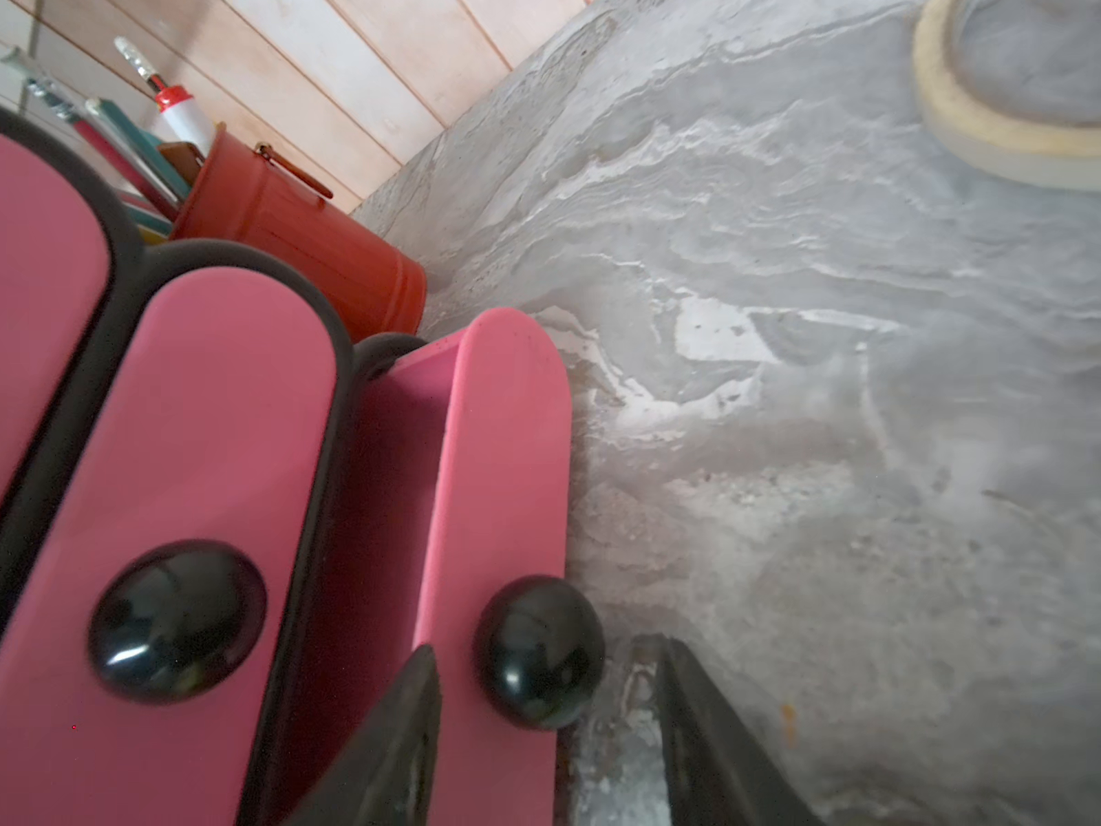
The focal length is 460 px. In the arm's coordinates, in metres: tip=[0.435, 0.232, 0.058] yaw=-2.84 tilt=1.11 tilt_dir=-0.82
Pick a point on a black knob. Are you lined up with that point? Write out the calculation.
Black knob: pixel (537, 665)
Spot straight below the gripper: (579, 670)
Gap right in the image: about -0.007 m
Gap up in the image: about 0.001 m
Image right, in the arm's axes = (cos(yaw), sin(yaw)) = (cos(-2.84), sin(-2.84)) = (-0.955, -0.297)
Image up, in the arm's axes = (-sin(yaw), cos(yaw)) = (0.297, -0.955)
Move = gap right * image right + gap up * image up = -0.007 * (-0.955, -0.297) + 0.001 * (0.297, -0.955) = (0.007, 0.001) m
New position = tip + move = (0.435, 0.232) + (0.007, 0.001) = (0.442, 0.233) m
Distance to move = sqrt(0.007^2 + 0.001^2) = 0.007 m
Lined up (within 0.02 m)? 0.007 < 0.02, so yes
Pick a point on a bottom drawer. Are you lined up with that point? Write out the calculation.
Bottom drawer: pixel (497, 465)
Spot straight below the gripper: (579, 670)
Gap right in the image: about -0.023 m
Gap up in the image: about 0.047 m
Image right, in the arm's axes = (cos(yaw), sin(yaw)) = (cos(-2.84), sin(-2.84)) = (-0.955, -0.297)
Image up, in the arm's axes = (-sin(yaw), cos(yaw)) = (0.297, -0.955)
Move = gap right * image right + gap up * image up = -0.023 * (-0.955, -0.297) + 0.047 * (0.297, -0.955) = (0.036, -0.038) m
New position = tip + move = (0.435, 0.232) + (0.036, -0.038) = (0.471, 0.194) m
Distance to move = sqrt(0.036^2 + (-0.038)^2) = 0.052 m
Lined up (within 0.02 m)? 0.052 >= 0.02, so no
